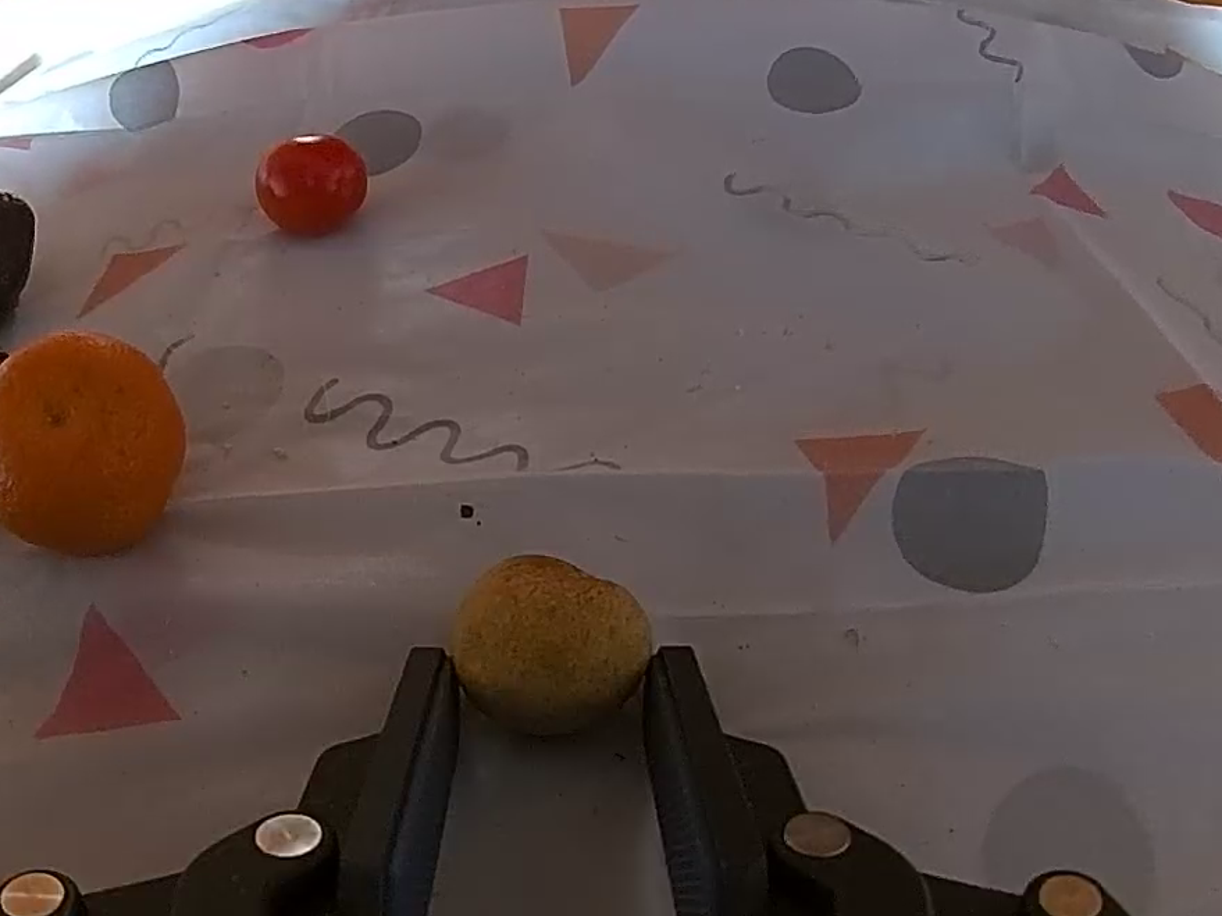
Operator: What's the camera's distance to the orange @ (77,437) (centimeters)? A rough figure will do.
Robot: 13 cm
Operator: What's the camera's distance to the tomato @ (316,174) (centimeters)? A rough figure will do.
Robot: 21 cm
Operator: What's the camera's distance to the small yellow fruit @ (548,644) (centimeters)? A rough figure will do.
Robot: 11 cm
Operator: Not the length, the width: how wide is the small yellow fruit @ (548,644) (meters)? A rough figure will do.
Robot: 0.03 m
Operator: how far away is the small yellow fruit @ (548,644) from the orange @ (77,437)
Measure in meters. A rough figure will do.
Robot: 0.09 m
